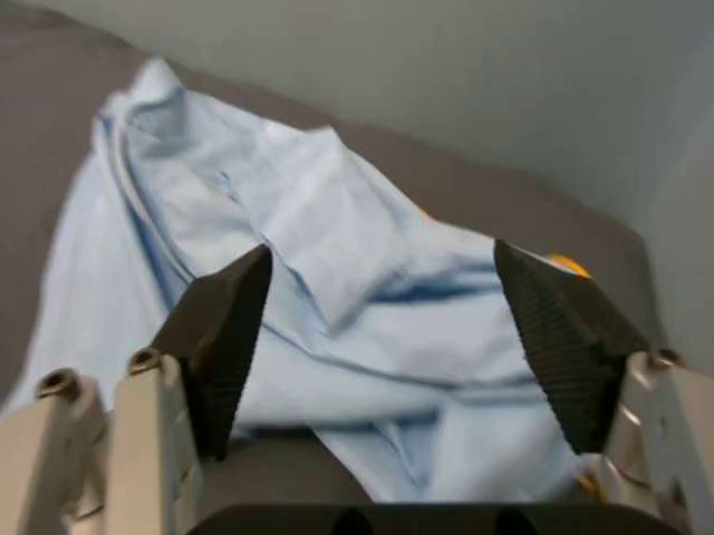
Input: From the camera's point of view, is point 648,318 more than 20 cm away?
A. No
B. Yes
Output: B
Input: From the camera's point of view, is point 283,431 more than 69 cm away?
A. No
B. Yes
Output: A
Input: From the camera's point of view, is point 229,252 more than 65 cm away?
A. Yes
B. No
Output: B
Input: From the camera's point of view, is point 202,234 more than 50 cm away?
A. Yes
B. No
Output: B
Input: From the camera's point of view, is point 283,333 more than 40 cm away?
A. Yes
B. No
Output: B
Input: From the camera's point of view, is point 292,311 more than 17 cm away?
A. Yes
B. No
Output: A
